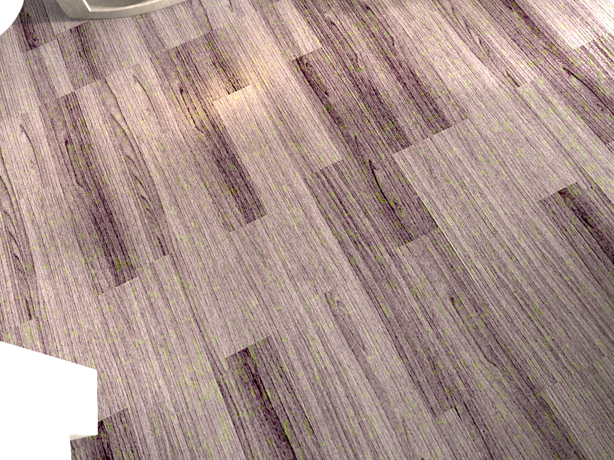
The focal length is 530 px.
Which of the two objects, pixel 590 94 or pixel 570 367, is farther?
pixel 590 94

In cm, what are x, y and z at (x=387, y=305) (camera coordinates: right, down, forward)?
(19, 23, 125)

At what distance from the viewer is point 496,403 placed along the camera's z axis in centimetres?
114

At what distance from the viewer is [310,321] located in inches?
49.3

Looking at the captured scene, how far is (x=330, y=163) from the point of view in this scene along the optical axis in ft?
4.67

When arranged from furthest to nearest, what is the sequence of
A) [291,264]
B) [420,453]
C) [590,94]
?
1. [590,94]
2. [291,264]
3. [420,453]

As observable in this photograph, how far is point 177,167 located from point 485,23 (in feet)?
3.24

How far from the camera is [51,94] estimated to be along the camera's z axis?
1.63m

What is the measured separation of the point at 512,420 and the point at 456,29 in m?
1.07

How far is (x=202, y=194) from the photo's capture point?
4.67 feet

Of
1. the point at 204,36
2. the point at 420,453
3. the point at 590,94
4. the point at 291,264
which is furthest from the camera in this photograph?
the point at 204,36

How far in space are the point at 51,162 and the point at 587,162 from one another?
145cm

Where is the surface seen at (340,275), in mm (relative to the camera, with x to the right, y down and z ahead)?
(81, 160, 1292)

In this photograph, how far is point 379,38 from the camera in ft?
5.19

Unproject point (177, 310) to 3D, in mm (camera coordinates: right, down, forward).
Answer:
(-316, 247, 1298)

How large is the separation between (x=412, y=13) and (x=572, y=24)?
454mm

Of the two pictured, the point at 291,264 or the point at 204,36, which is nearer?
the point at 291,264

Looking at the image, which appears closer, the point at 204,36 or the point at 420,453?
the point at 420,453

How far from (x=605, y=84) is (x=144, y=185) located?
1.28 meters

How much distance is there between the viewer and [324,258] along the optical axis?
4.31 ft

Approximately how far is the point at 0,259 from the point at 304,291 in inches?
32.2

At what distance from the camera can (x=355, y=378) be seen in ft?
3.90

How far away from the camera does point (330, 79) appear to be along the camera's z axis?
60.5 inches
